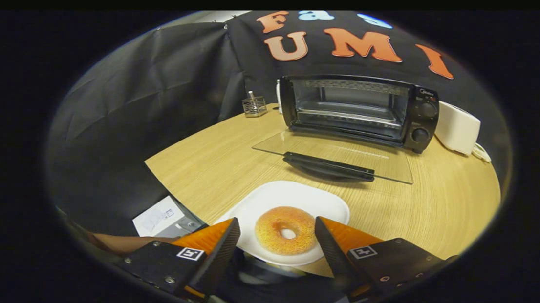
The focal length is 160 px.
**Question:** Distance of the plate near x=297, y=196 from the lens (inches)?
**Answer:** Approximately 8.5 inches.

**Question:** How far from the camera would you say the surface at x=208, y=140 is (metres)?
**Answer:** About 0.502 metres.

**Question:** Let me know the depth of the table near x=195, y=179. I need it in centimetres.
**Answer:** 32.1 centimetres.

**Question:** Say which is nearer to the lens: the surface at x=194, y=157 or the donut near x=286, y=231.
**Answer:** The donut near x=286, y=231 sits closer.

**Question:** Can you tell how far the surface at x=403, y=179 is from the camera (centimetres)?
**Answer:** It's about 20.2 centimetres away.

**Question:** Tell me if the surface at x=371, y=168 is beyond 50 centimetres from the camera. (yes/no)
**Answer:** No.

